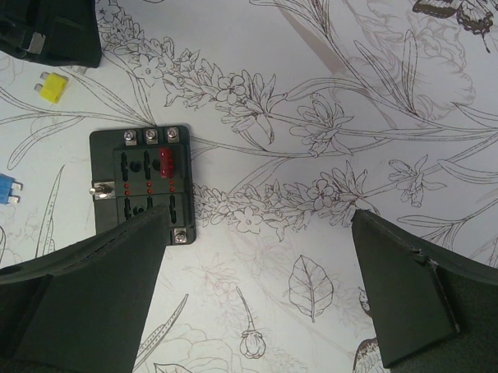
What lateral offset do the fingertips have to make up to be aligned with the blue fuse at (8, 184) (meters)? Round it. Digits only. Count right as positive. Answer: -0.18
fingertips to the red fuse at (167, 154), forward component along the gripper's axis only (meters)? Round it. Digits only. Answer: 0.06
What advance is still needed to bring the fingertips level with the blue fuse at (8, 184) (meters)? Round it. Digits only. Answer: 0.06
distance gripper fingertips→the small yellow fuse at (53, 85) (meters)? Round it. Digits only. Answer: 0.19
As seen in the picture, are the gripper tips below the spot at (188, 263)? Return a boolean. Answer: False
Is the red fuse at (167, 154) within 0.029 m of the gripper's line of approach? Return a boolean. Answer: False
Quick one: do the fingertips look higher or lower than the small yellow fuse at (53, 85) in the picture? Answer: Lower
